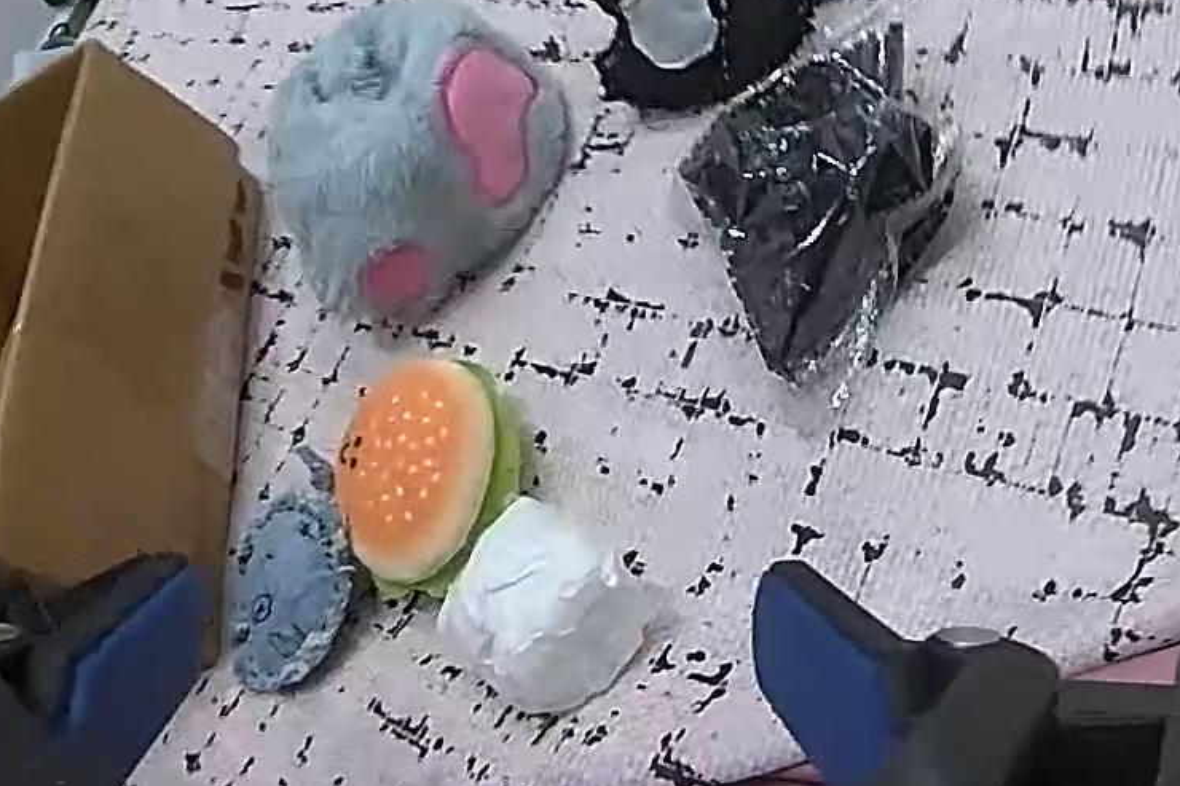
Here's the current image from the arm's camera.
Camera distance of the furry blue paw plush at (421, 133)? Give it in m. 0.325 m
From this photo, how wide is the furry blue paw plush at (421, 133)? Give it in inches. 3.5 in
